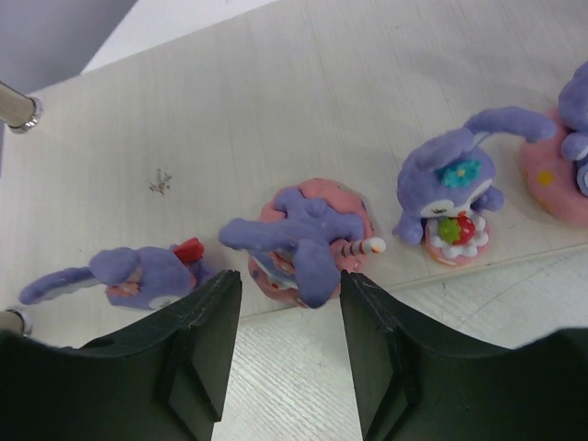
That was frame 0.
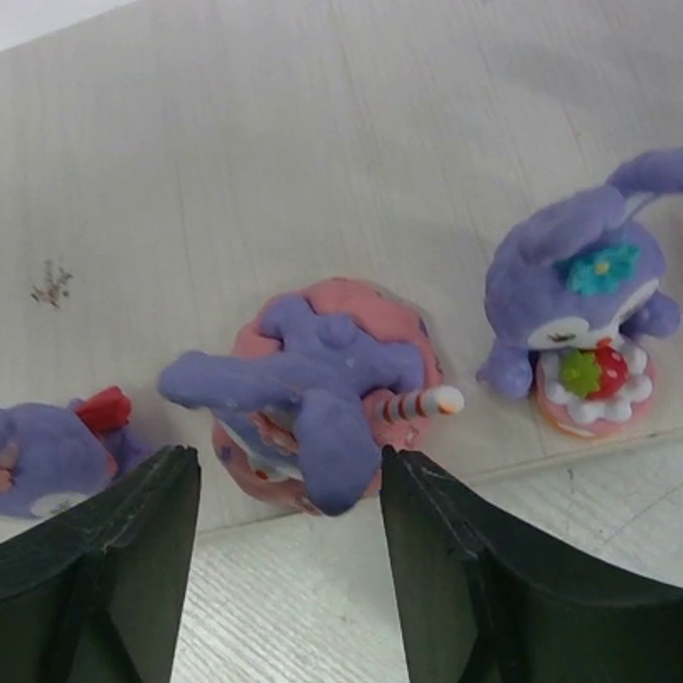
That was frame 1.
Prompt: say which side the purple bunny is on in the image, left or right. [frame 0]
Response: left

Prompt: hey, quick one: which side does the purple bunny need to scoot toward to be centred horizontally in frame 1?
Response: right

